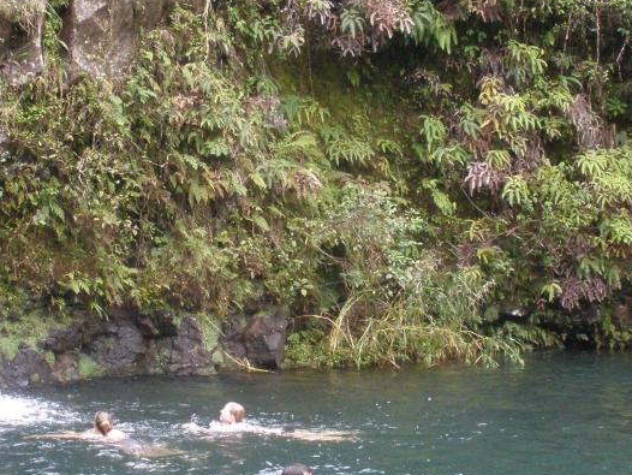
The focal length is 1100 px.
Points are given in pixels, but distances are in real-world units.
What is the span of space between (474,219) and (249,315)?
4095 millimetres

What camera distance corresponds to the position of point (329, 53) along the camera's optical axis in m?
17.4

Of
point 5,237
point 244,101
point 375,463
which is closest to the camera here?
point 375,463

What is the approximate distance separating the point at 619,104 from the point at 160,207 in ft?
26.5

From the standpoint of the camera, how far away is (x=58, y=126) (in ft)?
44.7

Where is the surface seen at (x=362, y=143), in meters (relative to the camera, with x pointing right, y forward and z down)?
(0.69, 16.93, -1.42)

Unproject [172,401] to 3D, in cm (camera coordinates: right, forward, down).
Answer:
(-157, 1199, 179)

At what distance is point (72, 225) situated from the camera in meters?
13.7

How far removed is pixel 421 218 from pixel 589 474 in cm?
777

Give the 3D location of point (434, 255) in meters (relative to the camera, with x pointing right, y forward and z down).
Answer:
(1.73, 16.46, 0.27)

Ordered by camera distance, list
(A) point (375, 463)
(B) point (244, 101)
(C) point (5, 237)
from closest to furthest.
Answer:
(A) point (375, 463)
(C) point (5, 237)
(B) point (244, 101)

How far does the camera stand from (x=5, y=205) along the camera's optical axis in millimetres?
13407

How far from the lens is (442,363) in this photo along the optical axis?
1518 centimetres

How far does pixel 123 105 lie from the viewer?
14260mm

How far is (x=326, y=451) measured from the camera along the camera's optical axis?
9.54 meters

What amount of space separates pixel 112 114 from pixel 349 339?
4349 millimetres

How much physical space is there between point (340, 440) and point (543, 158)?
856 centimetres

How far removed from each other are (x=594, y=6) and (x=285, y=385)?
8756 millimetres

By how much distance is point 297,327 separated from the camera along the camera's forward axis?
608 inches

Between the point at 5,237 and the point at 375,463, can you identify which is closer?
the point at 375,463

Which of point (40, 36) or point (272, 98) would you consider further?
point (272, 98)

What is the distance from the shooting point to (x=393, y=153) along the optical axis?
17.4 m

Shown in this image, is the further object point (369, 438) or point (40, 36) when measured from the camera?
point (40, 36)
